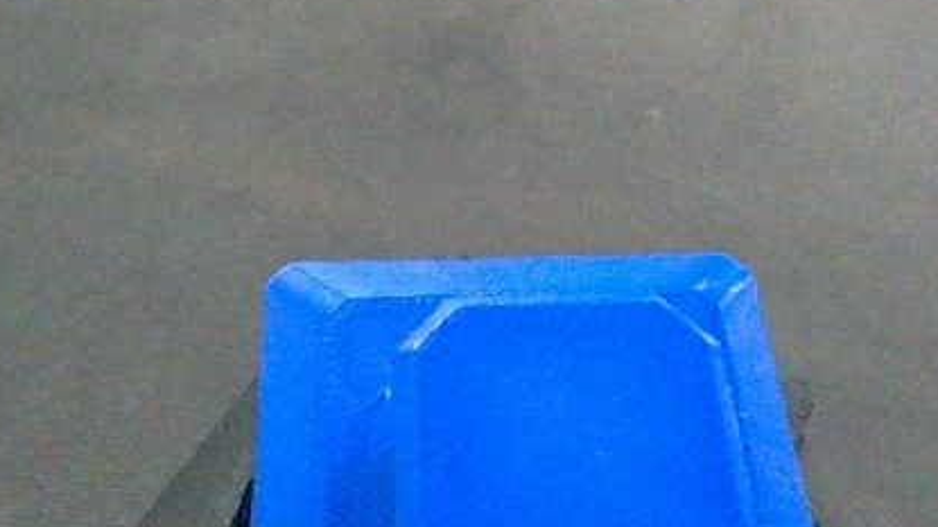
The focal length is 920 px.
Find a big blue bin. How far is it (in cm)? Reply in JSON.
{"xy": [532, 516], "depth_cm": 6.5}
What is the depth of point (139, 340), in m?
0.382
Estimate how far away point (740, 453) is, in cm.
7.1
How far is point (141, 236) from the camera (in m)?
0.434
